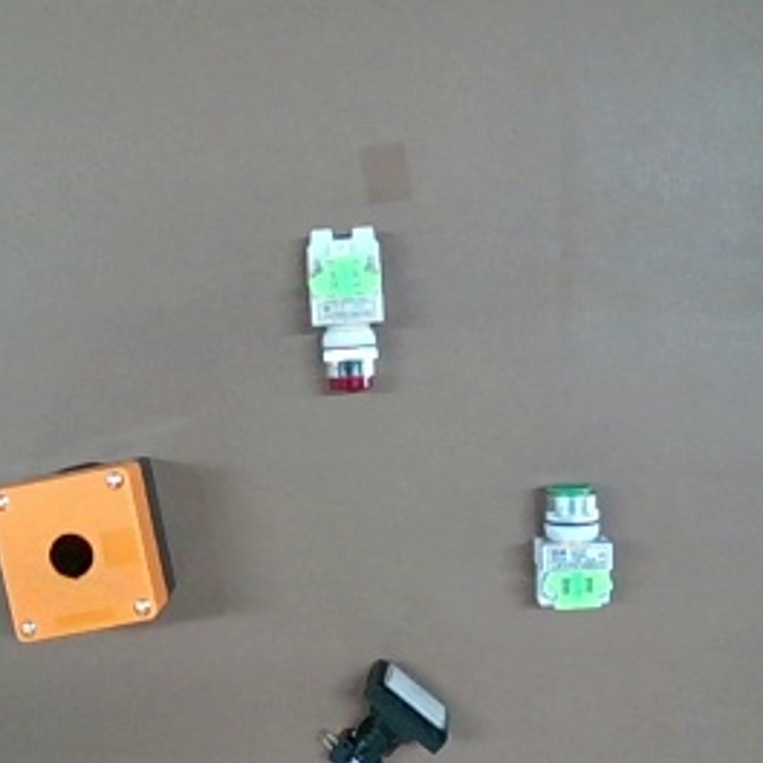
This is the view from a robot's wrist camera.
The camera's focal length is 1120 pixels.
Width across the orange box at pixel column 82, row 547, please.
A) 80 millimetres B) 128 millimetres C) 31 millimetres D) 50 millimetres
A
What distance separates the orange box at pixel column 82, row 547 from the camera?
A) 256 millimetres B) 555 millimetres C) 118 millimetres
B
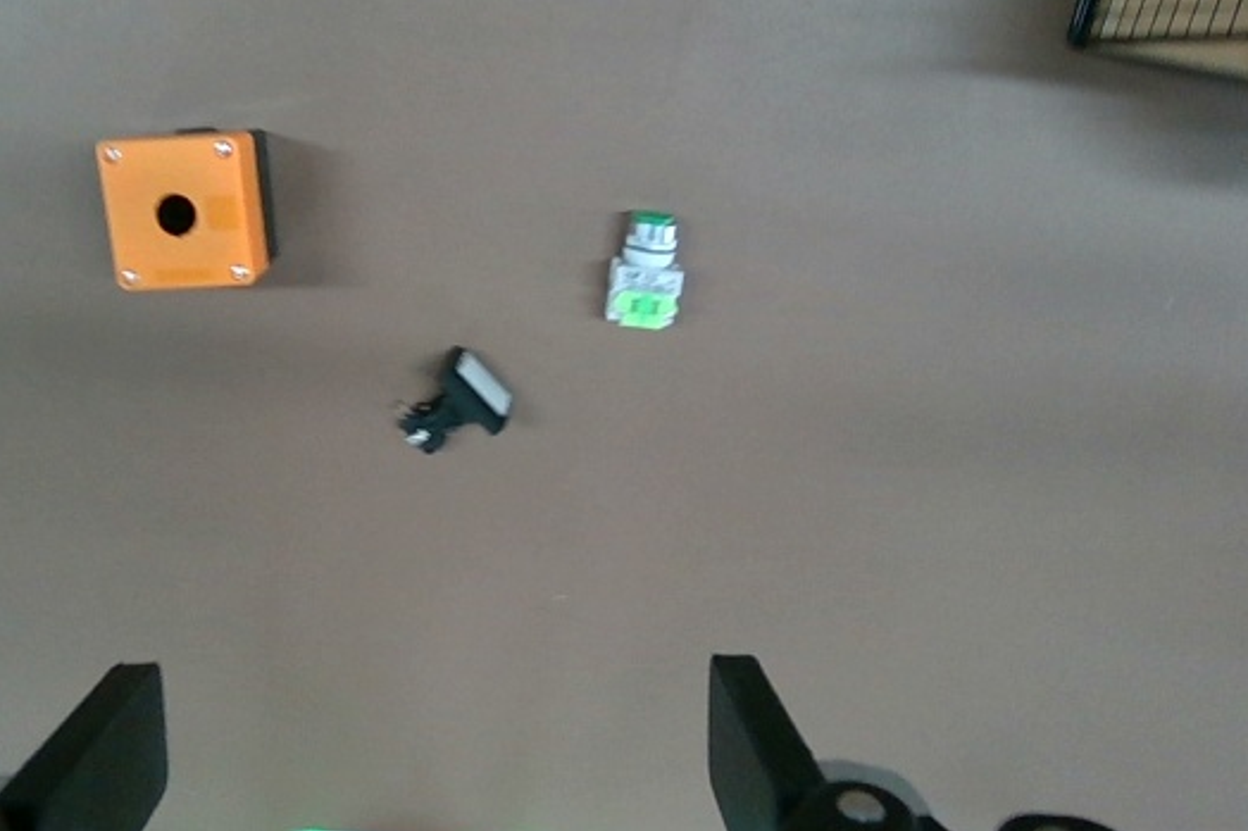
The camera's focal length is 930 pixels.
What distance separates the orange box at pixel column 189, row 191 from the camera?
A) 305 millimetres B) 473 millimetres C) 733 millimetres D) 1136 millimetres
B
